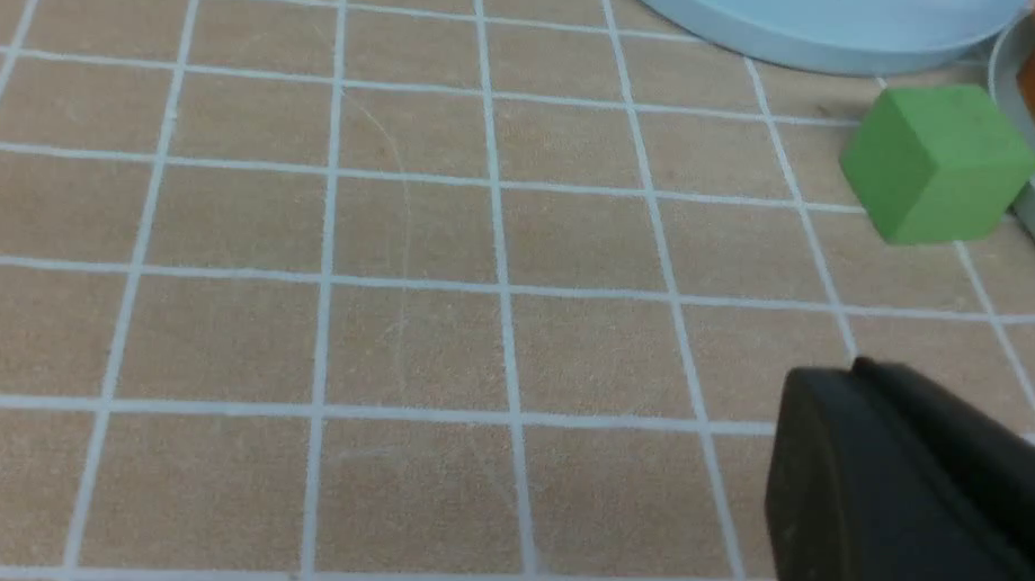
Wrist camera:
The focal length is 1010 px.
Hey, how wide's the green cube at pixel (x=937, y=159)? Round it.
roughly 5 cm

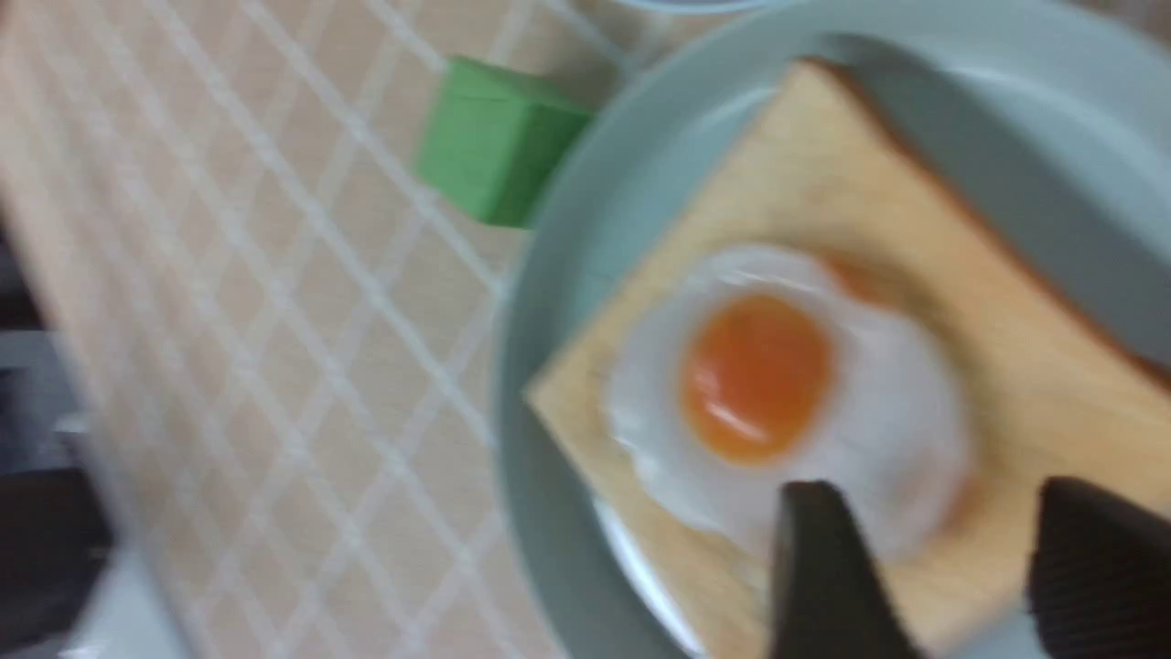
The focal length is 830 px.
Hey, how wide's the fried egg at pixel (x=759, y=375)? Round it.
roughly 8 cm

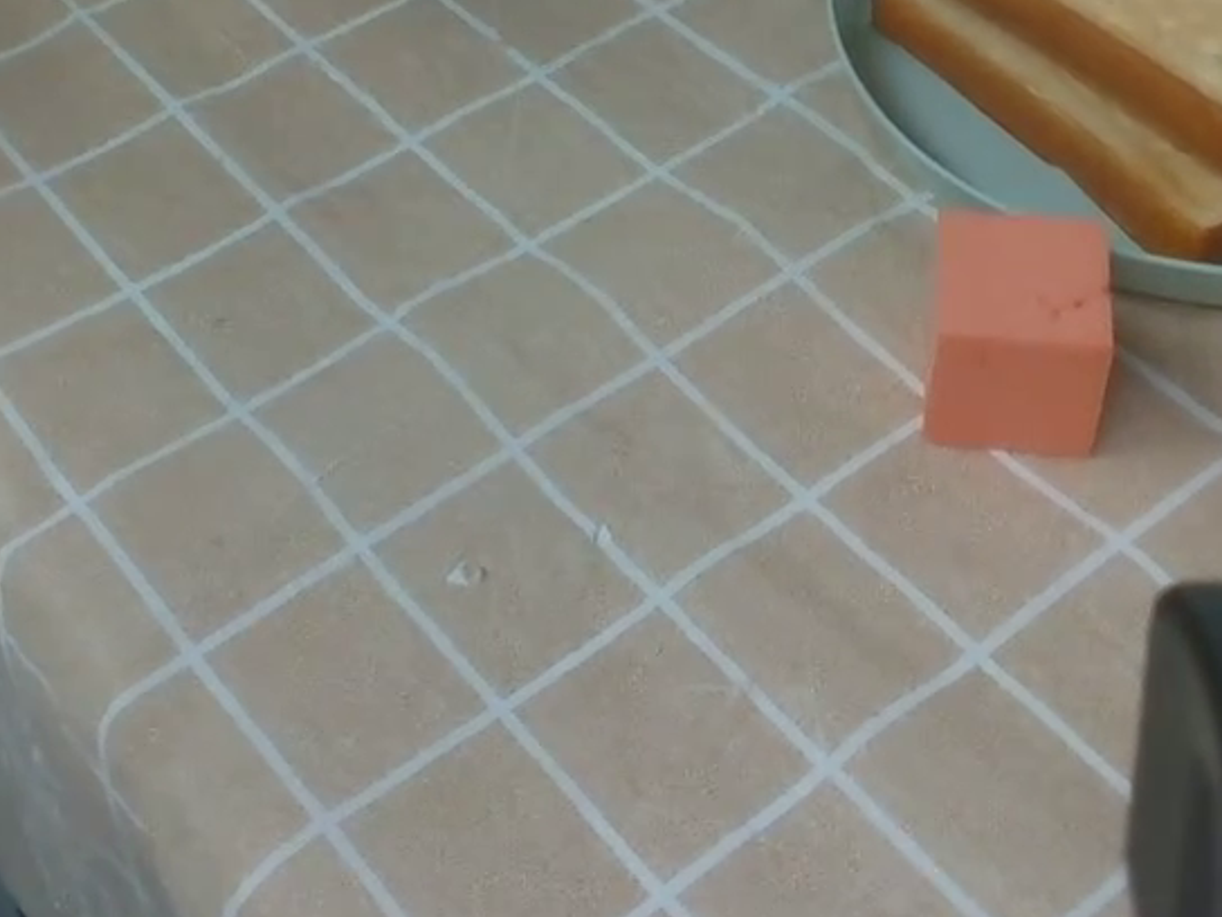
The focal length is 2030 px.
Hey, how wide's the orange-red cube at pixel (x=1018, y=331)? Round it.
roughly 4 cm

